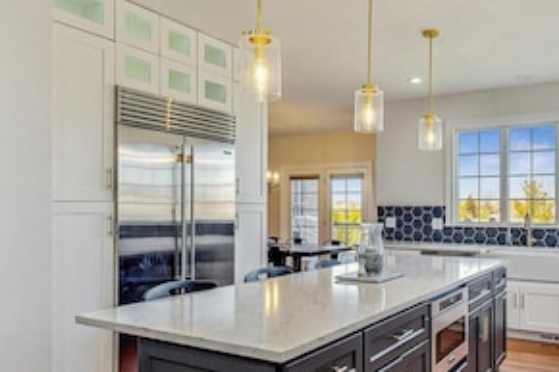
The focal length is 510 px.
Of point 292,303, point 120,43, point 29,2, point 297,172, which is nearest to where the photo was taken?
point 292,303

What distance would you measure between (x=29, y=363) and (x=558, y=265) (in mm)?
4190

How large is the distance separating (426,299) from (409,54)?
2.75 m

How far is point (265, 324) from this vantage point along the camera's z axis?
1708mm

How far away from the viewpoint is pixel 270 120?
755cm

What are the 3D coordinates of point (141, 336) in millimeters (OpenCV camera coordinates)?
(-423, 489, 1715)

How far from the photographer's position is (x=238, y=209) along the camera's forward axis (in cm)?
436

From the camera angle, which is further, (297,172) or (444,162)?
(297,172)

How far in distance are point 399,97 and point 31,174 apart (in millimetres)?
4180

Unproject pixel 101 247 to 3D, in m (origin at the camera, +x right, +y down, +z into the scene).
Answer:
(-1.07, 0.40, 3.42)

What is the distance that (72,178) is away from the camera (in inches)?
131

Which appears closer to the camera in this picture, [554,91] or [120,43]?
[120,43]

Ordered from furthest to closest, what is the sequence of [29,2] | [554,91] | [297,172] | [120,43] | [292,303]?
[297,172] > [554,91] > [120,43] > [29,2] > [292,303]

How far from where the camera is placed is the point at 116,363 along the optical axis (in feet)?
11.5

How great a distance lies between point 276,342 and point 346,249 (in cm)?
453

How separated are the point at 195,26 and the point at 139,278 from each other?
1.89 meters

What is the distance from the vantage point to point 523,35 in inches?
148

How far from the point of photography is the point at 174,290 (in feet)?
8.52

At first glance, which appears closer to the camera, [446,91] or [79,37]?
[79,37]

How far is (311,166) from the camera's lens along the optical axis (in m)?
8.17

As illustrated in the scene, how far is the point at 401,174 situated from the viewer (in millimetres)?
6046

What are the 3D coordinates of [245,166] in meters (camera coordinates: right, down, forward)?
(-0.24, -0.15, 4.46)

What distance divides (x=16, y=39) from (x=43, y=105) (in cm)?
34
